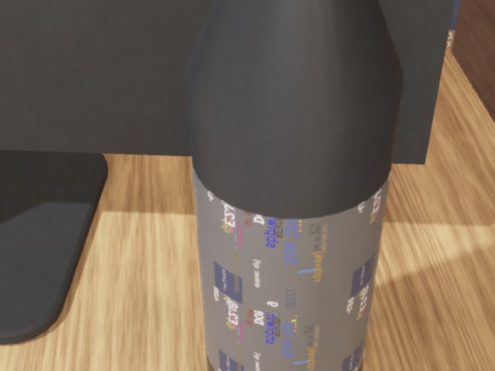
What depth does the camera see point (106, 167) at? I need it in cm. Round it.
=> ~51 cm
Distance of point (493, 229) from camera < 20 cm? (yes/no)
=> No
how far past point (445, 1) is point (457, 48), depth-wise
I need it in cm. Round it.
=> ~215 cm
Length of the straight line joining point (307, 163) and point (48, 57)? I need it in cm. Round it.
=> ~19 cm
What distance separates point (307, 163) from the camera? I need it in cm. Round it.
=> ~24 cm
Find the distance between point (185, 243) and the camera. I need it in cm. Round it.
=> ~46 cm
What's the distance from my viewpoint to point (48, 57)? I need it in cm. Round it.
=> ~38 cm
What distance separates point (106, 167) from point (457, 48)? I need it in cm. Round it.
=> ~218 cm
